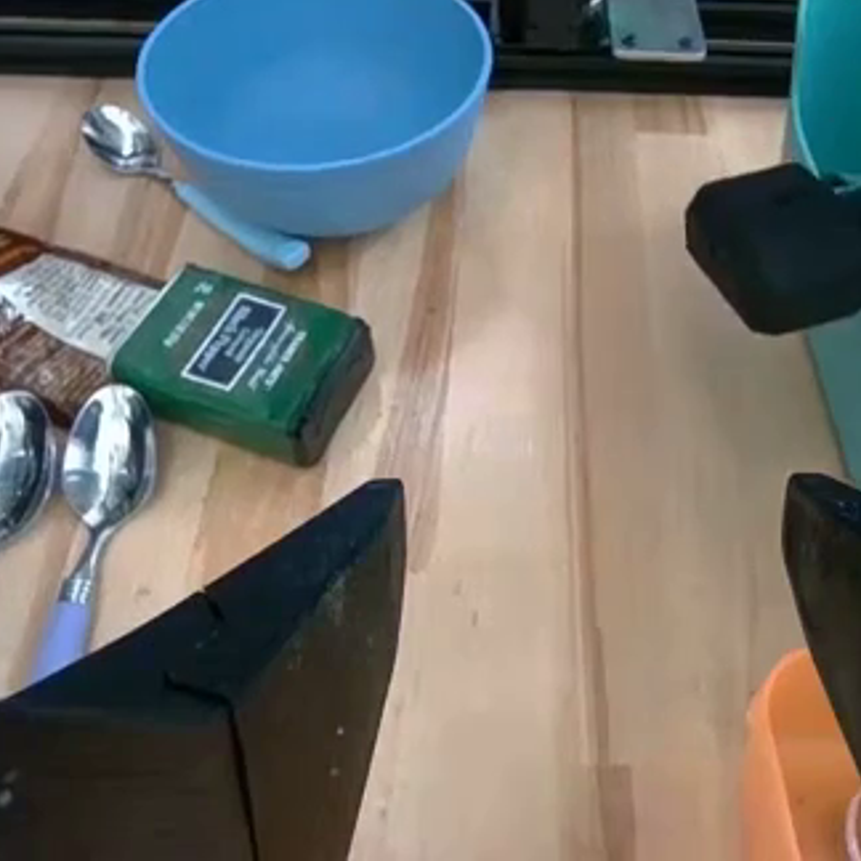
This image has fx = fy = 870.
the brown packet at (19,304) forward distance from tips along the gripper's pointing direction - 24.4 centimetres
closest to end effector among the dark green box at (245,360) and the blue bowl at (314,65) - the dark green box
the brown packet at (19,304) left/right of gripper - left
